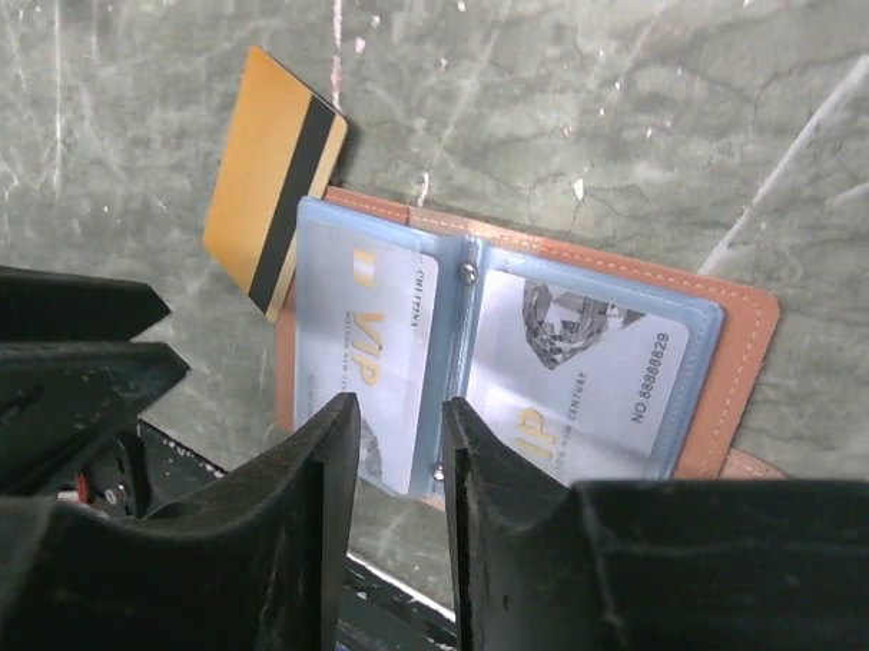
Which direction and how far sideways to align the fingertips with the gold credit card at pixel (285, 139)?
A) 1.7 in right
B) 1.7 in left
B

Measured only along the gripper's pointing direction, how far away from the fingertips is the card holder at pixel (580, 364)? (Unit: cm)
0.7 cm

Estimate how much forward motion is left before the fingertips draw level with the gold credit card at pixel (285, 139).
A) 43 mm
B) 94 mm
B

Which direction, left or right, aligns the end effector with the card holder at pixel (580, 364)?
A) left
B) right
B

